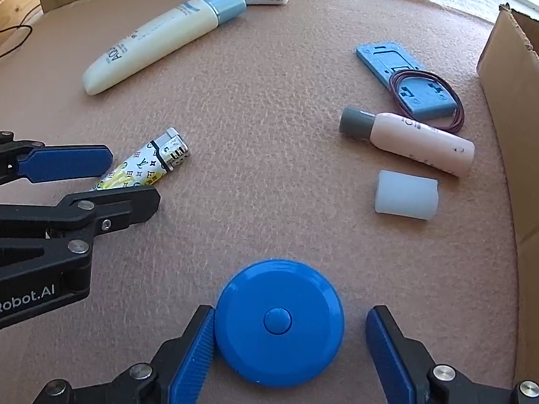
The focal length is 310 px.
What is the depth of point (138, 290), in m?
0.127
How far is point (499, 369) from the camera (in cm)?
10.6
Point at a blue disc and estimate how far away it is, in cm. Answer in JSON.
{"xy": [279, 319], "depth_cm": 10.4}
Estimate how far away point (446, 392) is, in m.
0.065
